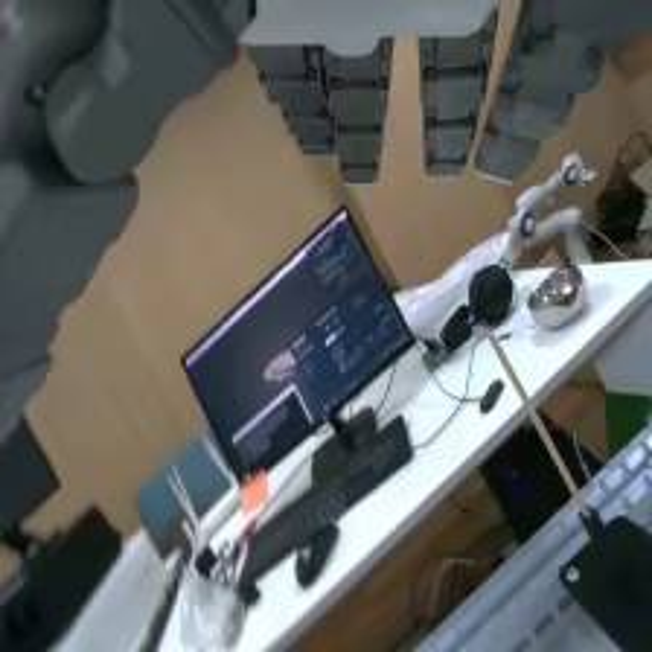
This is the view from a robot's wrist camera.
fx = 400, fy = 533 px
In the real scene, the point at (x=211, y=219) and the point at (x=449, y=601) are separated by 2.2 metres, point to point.
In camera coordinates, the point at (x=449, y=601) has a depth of 1.5 metres.
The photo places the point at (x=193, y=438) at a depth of 2.9 metres.
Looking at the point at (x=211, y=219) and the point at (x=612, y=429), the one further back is the point at (x=211, y=219).
